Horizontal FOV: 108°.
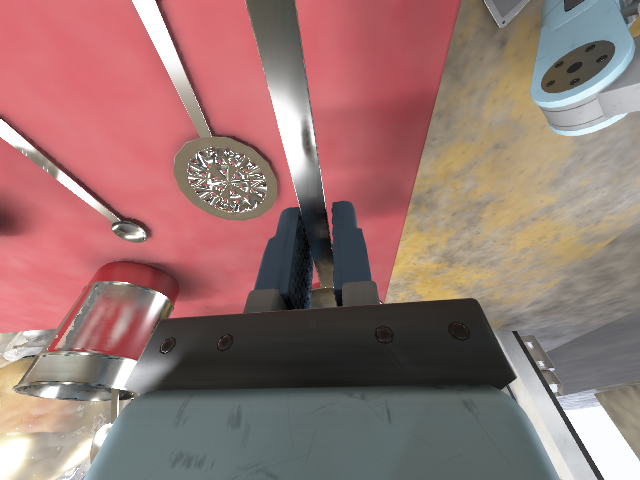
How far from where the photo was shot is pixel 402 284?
2.001m

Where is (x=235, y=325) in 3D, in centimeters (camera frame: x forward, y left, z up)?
(6.8, 2.5, -2.5)

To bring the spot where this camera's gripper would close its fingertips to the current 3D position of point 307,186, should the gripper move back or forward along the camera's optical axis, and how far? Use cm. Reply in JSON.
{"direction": "back", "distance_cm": 3.0}

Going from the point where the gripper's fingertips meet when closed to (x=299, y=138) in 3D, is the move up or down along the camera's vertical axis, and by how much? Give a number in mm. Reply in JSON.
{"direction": "up", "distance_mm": 34}

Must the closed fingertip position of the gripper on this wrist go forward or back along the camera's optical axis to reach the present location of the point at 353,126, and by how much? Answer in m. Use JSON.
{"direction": "forward", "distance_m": 0.072}

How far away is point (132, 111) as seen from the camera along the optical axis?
0.614 ft

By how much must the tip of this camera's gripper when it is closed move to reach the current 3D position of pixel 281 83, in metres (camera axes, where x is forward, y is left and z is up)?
(-0.052, 0.014, 0.048)

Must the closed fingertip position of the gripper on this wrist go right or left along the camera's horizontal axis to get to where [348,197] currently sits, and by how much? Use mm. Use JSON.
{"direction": "right", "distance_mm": 31}

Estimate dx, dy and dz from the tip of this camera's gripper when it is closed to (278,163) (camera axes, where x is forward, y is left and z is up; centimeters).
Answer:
(9.5, 4.1, 6.9)

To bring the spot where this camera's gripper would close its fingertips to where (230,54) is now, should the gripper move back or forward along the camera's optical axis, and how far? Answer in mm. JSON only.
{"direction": "forward", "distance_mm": 31}

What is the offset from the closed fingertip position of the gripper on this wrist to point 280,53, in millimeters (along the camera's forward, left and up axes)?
(-56, 14, 55)

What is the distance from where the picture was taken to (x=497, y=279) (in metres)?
2.003

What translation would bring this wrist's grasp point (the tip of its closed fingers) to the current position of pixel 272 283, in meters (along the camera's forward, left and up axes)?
(-0.046, 0.018, -0.021)

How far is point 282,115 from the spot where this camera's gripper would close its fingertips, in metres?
0.063

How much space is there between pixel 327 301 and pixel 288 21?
0.154 m

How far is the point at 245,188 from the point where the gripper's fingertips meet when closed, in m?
0.147

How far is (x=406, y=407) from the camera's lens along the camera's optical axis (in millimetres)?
48

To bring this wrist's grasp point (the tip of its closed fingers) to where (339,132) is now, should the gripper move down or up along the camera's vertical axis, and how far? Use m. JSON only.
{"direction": "up", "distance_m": 0.090}
